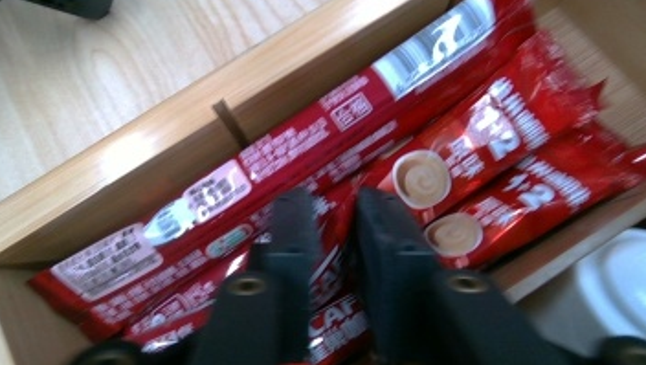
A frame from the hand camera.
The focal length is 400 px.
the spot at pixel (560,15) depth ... 17 cm
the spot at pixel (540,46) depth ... 11 cm
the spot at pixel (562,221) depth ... 10 cm
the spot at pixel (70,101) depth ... 18 cm
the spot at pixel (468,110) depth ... 11 cm
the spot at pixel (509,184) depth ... 11 cm
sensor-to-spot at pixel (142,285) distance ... 10 cm
